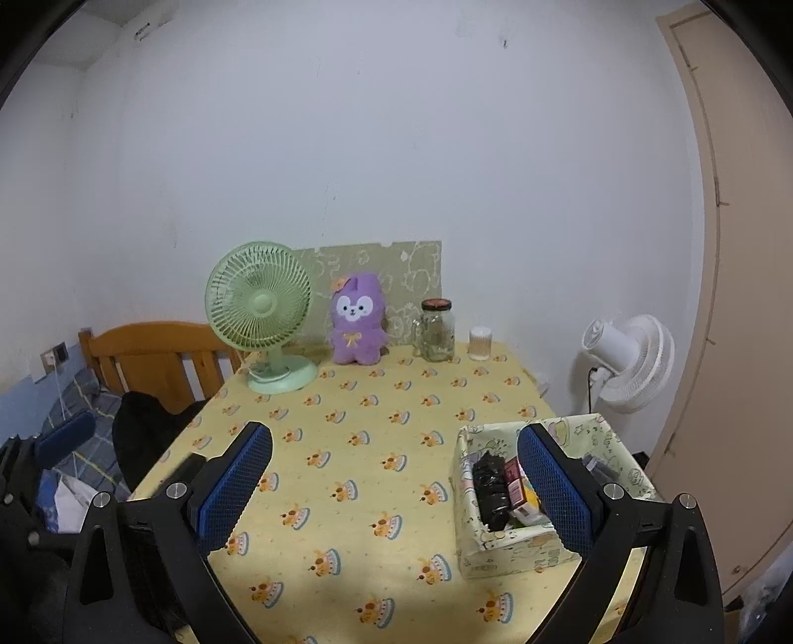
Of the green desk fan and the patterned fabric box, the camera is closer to the patterned fabric box.
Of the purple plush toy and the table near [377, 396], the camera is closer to the table.
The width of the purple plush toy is 13 centimetres.
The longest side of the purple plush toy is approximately 23 centimetres.
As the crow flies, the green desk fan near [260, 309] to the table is 28 centimetres.
